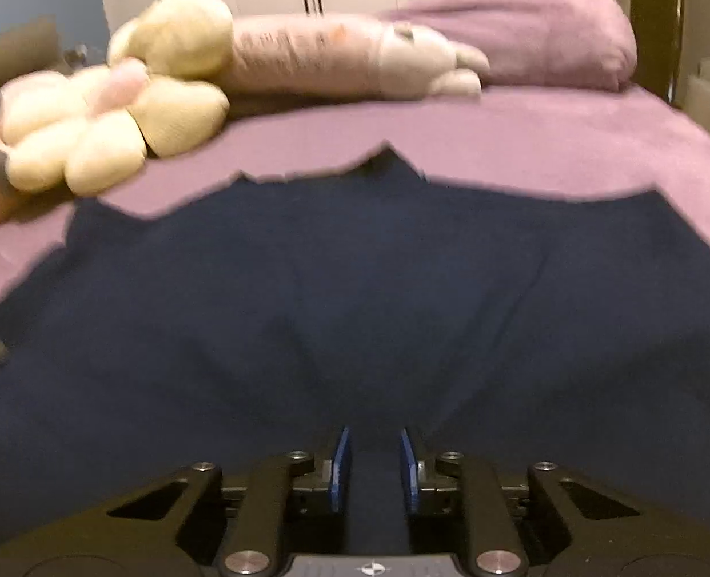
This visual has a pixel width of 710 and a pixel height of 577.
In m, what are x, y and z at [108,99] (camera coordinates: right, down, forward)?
(-0.470, -0.374, 0.665)

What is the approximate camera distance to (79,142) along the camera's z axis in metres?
0.60

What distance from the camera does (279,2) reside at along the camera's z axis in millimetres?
1792

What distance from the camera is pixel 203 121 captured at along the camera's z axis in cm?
63.5

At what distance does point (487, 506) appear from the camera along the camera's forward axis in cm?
6.8

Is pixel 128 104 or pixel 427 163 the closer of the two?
pixel 427 163

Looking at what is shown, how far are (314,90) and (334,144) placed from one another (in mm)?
228

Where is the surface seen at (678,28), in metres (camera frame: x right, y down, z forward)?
(2.181, -1.910, 1.903)

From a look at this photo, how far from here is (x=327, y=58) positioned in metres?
0.64

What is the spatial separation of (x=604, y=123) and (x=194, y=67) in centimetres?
66.9

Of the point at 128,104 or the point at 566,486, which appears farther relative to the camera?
the point at 128,104

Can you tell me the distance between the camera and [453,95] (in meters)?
0.64

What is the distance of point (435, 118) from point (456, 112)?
40 millimetres

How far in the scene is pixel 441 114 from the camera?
23.09 inches

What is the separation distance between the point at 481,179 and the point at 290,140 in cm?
29.7

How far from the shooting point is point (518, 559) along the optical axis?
51 mm

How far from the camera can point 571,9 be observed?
0.62m

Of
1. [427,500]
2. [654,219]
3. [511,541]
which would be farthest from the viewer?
[654,219]

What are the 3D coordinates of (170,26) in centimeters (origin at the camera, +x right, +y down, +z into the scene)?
(-33.7, -48.8, 62.2)

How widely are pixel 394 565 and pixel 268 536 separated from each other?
0.02 meters

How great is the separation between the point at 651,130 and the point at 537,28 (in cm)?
29.9

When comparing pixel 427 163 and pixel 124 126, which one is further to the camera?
pixel 124 126

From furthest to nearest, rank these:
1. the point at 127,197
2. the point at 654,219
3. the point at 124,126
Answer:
the point at 124,126
the point at 127,197
the point at 654,219
